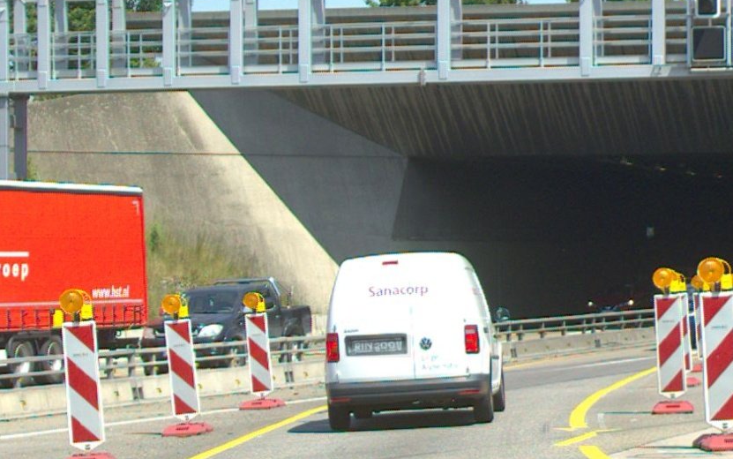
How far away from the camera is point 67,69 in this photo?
78280 mm

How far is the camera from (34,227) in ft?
190

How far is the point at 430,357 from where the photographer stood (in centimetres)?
3071

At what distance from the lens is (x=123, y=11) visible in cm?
7784

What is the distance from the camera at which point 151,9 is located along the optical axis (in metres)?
78.9

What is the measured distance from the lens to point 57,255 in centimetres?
5856

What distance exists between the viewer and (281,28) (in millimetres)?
77889
